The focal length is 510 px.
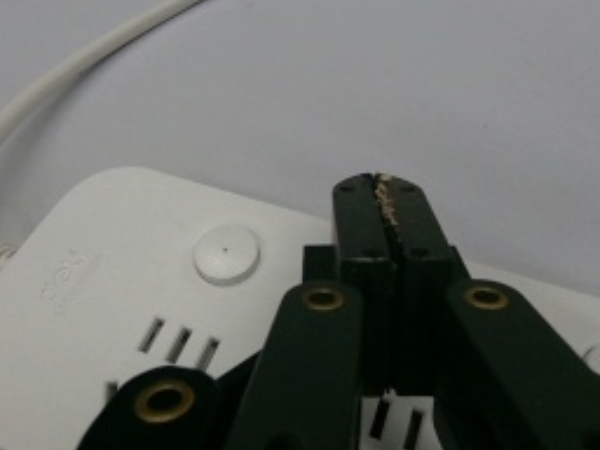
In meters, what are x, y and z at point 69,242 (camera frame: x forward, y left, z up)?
(0.121, 0.053, -0.004)

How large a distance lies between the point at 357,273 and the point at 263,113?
0.12 m

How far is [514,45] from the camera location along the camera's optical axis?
20.7 centimetres

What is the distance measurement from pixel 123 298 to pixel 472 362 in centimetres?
7.7

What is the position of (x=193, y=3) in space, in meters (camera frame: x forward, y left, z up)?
(0.234, 0.049, 0.102)

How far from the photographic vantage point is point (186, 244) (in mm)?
119

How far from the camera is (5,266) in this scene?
4.65 inches

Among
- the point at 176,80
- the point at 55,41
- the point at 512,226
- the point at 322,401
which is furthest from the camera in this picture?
the point at 55,41

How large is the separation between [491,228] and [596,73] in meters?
0.10

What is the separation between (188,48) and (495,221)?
0.470 feet

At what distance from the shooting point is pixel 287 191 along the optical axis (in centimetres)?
16.5

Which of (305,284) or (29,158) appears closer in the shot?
(305,284)

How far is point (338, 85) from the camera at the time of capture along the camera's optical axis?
0.20 meters

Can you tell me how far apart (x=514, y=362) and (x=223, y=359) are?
6.0cm

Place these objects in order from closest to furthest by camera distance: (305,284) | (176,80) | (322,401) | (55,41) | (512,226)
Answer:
(322,401), (305,284), (512,226), (176,80), (55,41)

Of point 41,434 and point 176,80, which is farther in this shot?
point 176,80

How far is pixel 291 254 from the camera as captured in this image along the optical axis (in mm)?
116

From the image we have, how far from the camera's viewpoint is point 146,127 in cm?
18.7

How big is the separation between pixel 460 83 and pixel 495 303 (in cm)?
14.5

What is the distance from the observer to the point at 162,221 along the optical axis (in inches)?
4.85

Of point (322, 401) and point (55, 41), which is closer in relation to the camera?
point (322, 401)

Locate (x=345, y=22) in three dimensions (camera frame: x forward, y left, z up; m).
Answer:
(0.222, -0.020, 0.090)

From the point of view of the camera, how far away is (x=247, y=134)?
0.18 meters
